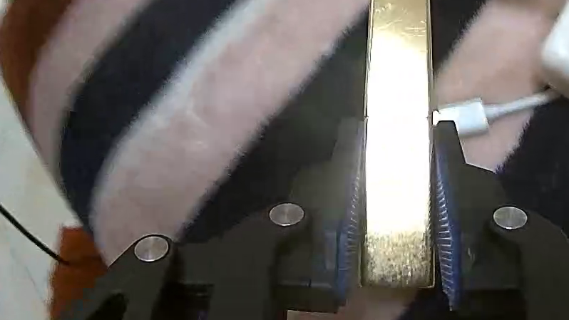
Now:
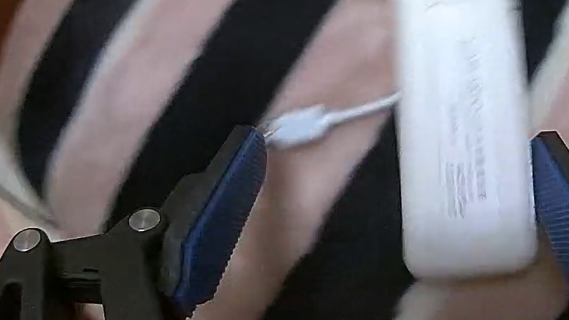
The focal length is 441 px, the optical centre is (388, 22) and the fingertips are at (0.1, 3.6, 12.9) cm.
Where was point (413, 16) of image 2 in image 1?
out of view
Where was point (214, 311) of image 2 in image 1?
[336, 319]
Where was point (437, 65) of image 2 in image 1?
out of view
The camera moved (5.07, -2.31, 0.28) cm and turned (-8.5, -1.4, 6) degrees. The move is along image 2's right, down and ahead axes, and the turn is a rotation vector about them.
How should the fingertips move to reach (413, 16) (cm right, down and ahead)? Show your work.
Match in image 1: out of view, so can't triangulate
Estimated depth: about 12.1 cm
Right of the camera = (x - centre x) * depth / focal length = (413 - 388) * 12.1 / 441 = 0.7 cm
Down from the camera = (y - centre y) * depth / focal length = (16 - 22) * 12.1 / 441 = -0.2 cm
Offset = (right, down, depth) - fingertips = (0.7, -0.2, 12.1) - (0.1, 3.6, 12.9) = (0.6, -3.8, -0.8) cm
Between the fingers? no
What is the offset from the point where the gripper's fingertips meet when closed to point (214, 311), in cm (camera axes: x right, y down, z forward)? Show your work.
Match in image 1: (336, 319)
Lens distortion: too large to triangulate
Estimated depth: about 11.2 cm
Right of the camera: about -5.6 cm
Down from the camera: about 9.4 cm
Offset = (right, down, depth) - fingertips = (-5.6, 9.4, 11.2) - (0.1, 3.6, 12.9) = (-5.7, 5.8, -1.7) cm
Between the fingers? no
